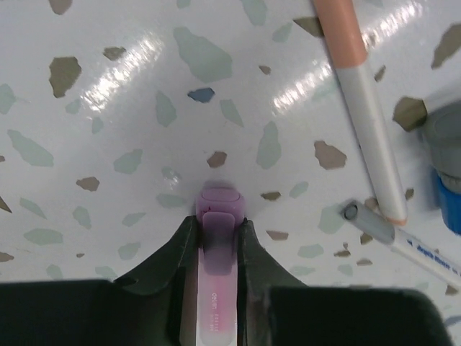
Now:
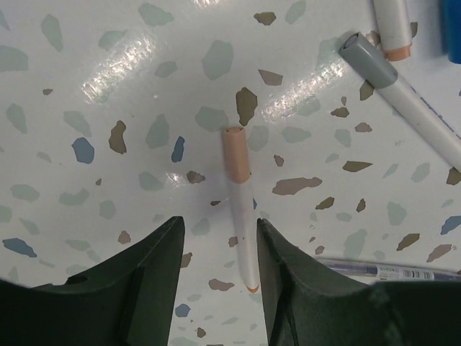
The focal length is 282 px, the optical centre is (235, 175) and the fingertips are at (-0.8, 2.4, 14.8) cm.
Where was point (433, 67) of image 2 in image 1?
[428, 217]
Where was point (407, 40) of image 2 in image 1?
[403, 213]
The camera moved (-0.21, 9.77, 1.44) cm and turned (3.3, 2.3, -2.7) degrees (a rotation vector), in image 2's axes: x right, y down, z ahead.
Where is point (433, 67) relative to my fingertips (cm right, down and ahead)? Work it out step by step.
Match in image 1: (428, 217)
Lens distortion: small
Without the rotation = (428, 217) rotated by (-3.3, -2.3, 2.7) degrees = (411, 241)
Parallax in y = 241 - 67 = 174 px
Pixels from centre = 241 - 175 = 66 px
Depth = (focal length × move down - pixels from centre × move ahead) / parallax = (282 × 9.77 - 66 × 1.44) / 174 = (2755.14 - 95.04) / 174 = 2660.1 / 174 = 15.3 cm
Right of the camera ≈ 10.9 cm
Down from the camera ≈ -5.9 cm
From the fingertips = (right, down, depth) - fingertips = (10.9, -5.9, 15.3) - (-0.8, 2.4, 14.8) = (11.7, -8.3, 0.5) cm
Is that point where the fingertips would close? no
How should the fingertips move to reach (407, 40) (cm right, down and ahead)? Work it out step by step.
Match in image 1: (403, 213)
Lens distortion: small
Without the rotation = (403, 213) rotated by (-3.3, -2.3, 2.7) degrees = (387, 236)
Parallax in y = 236 - 40 = 196 px
Pixels from centre = 236 - 175 = 61 px
Depth = (focal length × move down - pixels from centre × move ahead) / parallax = (282 × 9.77 - 61 × 1.44) / 196 = (2755.14 - 87.84) / 196 = 2667.3 / 196 = 13.6 cm
Right of the camera = (x - centre x) × depth / focal length = (407 - 235) × 13.6 / 282 = 8.3 cm
Down from the camera = (y - centre y) × depth / focal length = (40 - 175) × 13.6 / 282 = -6.5 cm
From the fingertips = (right, down, depth) - fingertips = (8.3, -6.5, 13.6) - (-0.8, 2.4, 14.8) = (9.1, -8.9, -1.2) cm
Is that point where the fingertips would close? no
